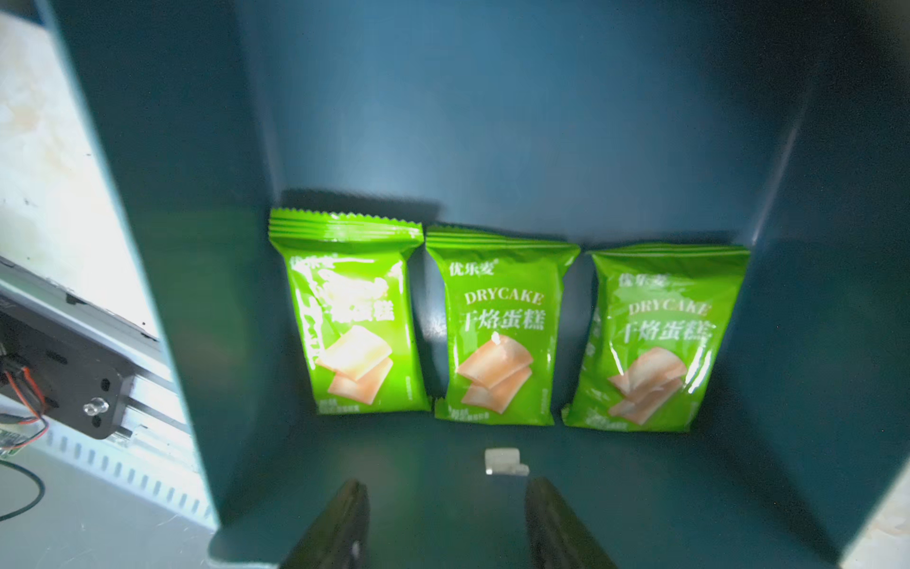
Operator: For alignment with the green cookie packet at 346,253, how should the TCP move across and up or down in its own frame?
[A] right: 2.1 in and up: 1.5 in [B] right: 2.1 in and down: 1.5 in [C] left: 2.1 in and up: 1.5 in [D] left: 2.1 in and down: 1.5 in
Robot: C
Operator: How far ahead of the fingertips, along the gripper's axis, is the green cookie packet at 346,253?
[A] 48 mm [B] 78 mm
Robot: B
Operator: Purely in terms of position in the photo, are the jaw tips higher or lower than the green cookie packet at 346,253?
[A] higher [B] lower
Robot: B
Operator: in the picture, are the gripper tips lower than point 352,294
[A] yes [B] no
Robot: A
